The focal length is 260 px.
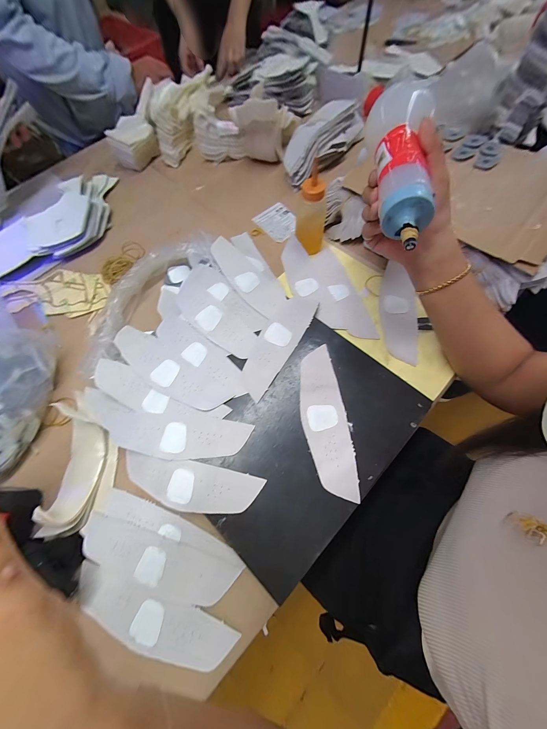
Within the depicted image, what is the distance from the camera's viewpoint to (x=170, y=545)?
12.37 inches

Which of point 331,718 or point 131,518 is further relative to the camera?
point 331,718

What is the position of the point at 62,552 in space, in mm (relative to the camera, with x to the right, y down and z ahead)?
(-250, 223, 304)

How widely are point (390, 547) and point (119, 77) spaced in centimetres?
110.0

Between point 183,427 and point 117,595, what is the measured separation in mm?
199

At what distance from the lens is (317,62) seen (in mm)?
673

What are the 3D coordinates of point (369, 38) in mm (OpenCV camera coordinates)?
(290, -985, 774)

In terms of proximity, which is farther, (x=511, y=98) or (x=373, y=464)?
(x=511, y=98)

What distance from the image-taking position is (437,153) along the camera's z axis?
0.822 feet

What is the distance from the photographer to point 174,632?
28.2cm

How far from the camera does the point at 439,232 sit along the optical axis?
276 millimetres

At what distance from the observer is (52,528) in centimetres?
30.2

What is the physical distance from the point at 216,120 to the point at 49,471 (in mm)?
703

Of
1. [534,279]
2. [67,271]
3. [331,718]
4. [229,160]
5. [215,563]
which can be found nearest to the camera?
[215,563]

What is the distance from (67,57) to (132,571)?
97.0 cm

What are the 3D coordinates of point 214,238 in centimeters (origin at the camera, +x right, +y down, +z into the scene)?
(-10.4, -22.2, 45.2)

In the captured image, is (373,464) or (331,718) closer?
(373,464)

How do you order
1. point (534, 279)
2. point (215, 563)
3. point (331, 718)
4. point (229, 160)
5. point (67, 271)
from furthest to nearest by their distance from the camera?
point (331, 718), point (229, 160), point (67, 271), point (534, 279), point (215, 563)

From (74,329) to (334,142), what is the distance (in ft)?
2.033

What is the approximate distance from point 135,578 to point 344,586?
0.305 m

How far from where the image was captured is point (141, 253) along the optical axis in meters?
0.500

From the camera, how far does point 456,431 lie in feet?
1.881

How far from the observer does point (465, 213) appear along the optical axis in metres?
0.397
